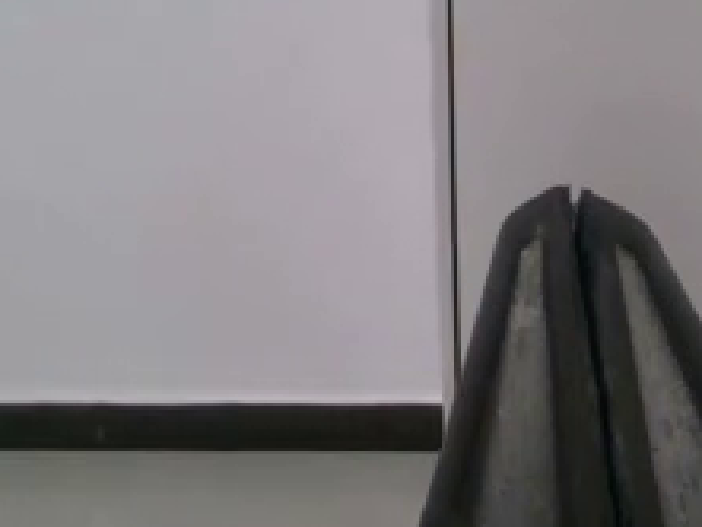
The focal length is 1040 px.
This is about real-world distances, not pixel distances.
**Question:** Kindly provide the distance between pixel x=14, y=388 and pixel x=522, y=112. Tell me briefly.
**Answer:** It comes to 78.0cm.

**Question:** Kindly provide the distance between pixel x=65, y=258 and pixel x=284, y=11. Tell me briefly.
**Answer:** It comes to 35.2cm.

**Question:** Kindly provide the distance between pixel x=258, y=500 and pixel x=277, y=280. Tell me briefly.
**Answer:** It comes to 25.8cm.

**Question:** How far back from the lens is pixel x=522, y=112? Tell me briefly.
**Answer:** 57.6cm.

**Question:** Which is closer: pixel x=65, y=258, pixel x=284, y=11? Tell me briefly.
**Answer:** Pixel x=284, y=11 is nearer.

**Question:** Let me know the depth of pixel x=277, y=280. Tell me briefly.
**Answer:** That's 104.6cm.

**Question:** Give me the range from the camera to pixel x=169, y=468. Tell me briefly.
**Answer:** 118.9cm.

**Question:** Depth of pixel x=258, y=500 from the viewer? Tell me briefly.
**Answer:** 114.3cm.

